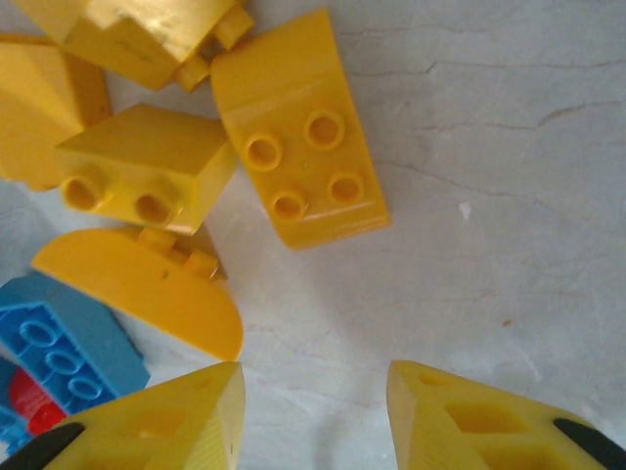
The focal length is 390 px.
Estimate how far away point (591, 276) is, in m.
0.130
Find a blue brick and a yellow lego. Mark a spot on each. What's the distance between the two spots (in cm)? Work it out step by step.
Blue brick: at (66, 338), depth ~ 14.8 cm
Yellow lego: at (284, 98), depth ~ 8.9 cm
Offset across the image ~ 11.4 cm
Depth offset = 14.8 - 8.9 = 5.9 cm
Straight-line distance = sqrt(offset across the image**2 + depth offset**2) = sqrt(11.4**2 + 5.9**2) = 12.8 cm
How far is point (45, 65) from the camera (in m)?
0.094
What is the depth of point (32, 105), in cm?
10.0
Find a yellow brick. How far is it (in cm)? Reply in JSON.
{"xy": [153, 166], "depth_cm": 8.2}
